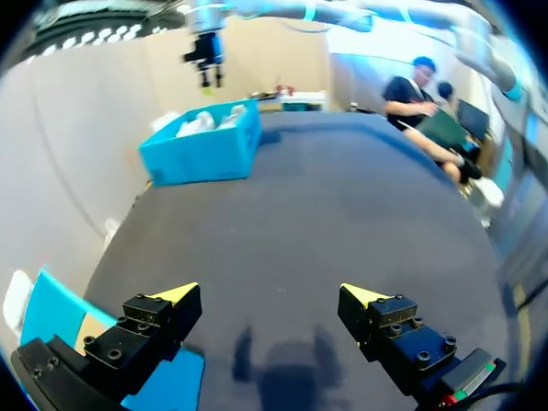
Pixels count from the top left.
How far into the scene is the distant shoebox seen at (x=203, y=154), counting from the camera in millimetres? A rough figure will do. Answer: Roughly 447 mm.
Going by depth from the camera, is the point at (x=152, y=113) the nearer one relative to the point at (x=223, y=312)? (yes/no) Answer: no
Depth of the point at (x=200, y=329) from the viewer in millimetres? A rough figure will do. Answer: Maybe 219 mm.
